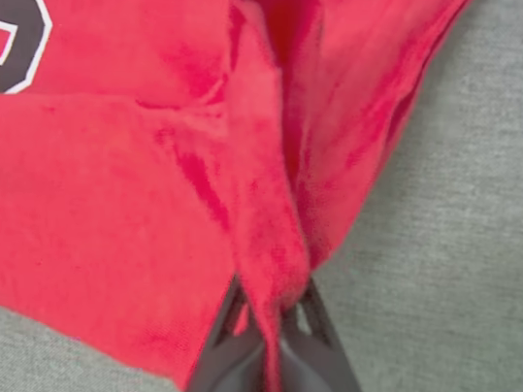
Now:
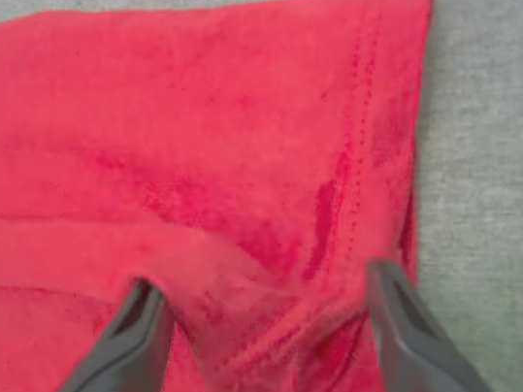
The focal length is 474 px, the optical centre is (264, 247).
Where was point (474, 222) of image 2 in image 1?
[494, 235]
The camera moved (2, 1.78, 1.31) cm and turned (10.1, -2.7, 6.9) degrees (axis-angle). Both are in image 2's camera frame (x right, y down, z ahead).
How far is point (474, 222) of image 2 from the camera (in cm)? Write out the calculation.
Match in image 1: (494, 235)
Lens distortion: small
Corrected for the turn = (494, 235) rotated by (-10.1, 2.7, -6.9) degrees = (526, 290)
Shift in y = 290 - 222 = 68 px
Pixels from centre = 290 - 247 = 43 px
Depth = (focal length * move down - pixels from centre * move ahead) / shift = (474 * 1.78 - 43 * 1.31) / 68 = (843.72 - 56.33) / 68 = 787.39 / 68 = 11.6 cm
